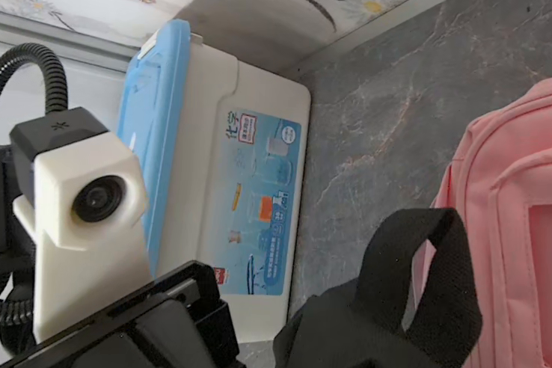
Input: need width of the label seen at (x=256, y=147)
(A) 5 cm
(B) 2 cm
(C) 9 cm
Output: C
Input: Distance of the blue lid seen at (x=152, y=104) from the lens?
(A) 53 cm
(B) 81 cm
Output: A
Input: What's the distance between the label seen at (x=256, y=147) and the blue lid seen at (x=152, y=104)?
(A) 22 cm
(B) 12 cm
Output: B
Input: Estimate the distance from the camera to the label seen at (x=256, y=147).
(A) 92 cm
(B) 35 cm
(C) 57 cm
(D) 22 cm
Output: C
